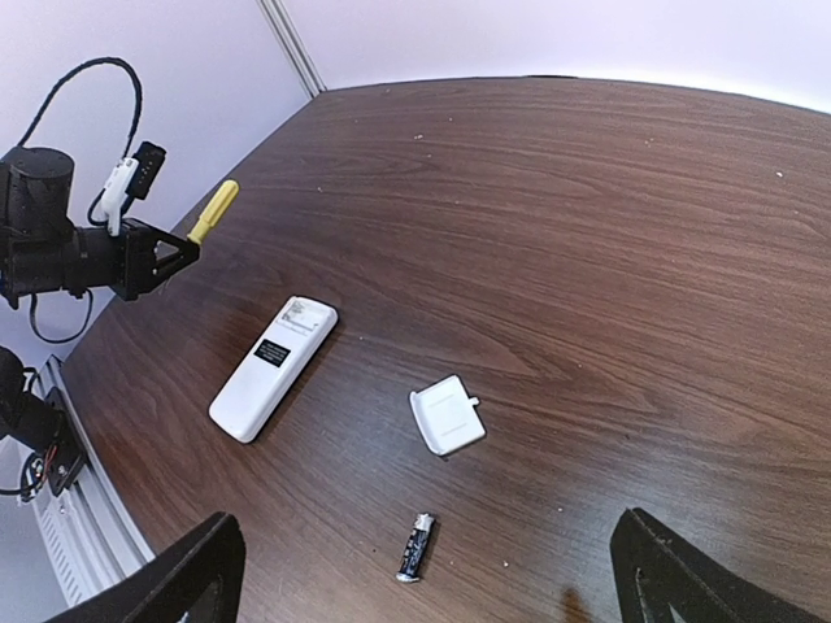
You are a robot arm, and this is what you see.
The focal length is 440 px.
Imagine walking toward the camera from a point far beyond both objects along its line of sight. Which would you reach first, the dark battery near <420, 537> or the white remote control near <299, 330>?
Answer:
the white remote control
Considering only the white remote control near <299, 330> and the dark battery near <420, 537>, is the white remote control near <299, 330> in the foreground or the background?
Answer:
the background
